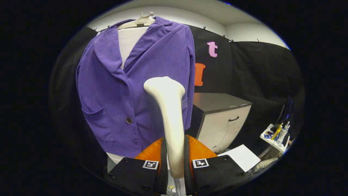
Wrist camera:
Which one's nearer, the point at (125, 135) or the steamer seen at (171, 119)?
The steamer seen at (171, 119)
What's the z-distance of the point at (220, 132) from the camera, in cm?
Approximately 47.2 cm
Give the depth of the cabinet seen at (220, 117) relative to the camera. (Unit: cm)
Approximately 39.8 cm
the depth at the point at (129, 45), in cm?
Approximately 19.9 cm
